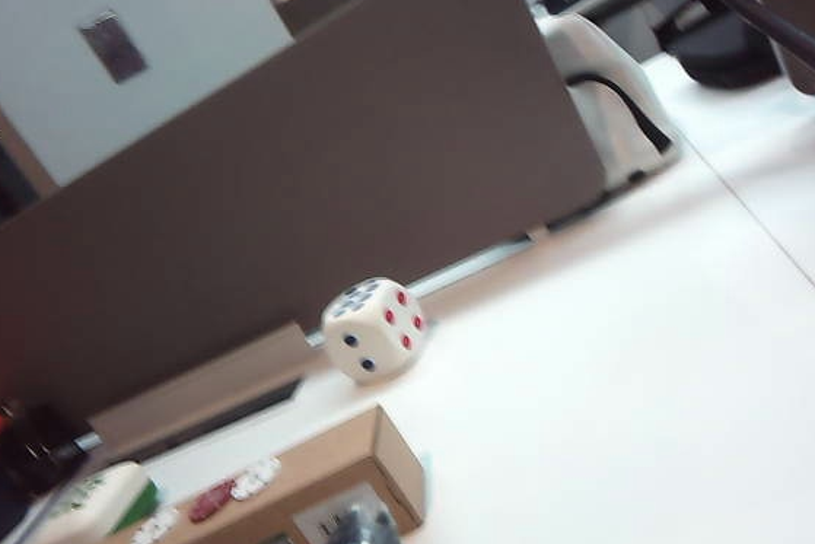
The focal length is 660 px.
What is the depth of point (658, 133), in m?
0.776
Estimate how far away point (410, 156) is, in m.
0.751
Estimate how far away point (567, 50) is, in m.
0.744
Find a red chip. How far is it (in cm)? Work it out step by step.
Location: (212, 498)
Endpoints: (189, 515), (232, 487)
Size in pixels = sqrt((232 - 189)**2 + (515 - 487)**2) = 51 px
Physical size ~ 3.6 cm
Distance from the camera = focal length * physical size / size in pixels = 660 * 3.6 / 51 = 46.6 cm
